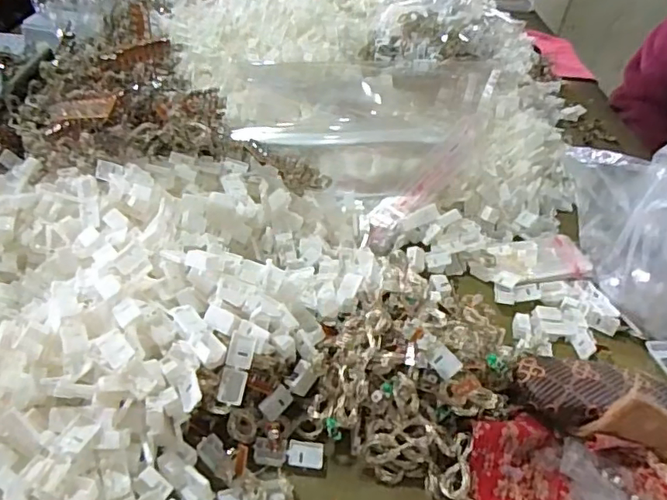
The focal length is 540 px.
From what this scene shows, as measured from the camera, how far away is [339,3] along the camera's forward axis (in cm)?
119.4

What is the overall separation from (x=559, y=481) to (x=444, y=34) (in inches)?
27.29

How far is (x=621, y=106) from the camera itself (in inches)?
42.20

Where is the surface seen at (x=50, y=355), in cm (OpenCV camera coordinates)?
(-22.4, 8.3, 40.7)

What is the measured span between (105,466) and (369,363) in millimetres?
210

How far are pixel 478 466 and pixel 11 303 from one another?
419mm

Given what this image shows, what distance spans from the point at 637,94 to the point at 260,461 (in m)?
0.972

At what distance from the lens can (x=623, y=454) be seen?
0.493 m

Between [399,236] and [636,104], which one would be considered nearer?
[399,236]

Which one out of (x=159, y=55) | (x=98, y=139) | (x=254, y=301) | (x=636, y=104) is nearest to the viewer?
(x=254, y=301)

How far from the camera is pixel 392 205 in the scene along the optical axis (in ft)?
2.262

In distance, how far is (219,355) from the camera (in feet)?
1.344

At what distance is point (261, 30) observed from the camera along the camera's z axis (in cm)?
87.3

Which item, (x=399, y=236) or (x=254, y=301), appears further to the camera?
(x=399, y=236)

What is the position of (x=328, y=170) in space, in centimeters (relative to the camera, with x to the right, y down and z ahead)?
(-1.1, -11.1, 75.7)

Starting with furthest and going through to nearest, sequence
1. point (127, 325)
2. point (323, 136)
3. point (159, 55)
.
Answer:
point (323, 136) → point (159, 55) → point (127, 325)

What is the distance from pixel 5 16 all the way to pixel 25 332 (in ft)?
3.609

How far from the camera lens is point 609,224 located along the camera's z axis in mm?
648

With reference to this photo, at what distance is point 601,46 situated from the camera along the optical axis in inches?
100.99

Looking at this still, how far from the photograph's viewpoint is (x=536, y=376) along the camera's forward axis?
0.493 meters

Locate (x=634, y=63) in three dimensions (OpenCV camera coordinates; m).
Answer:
(0.538, -0.341, 1.056)

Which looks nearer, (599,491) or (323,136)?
(599,491)

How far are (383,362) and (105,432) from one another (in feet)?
0.705
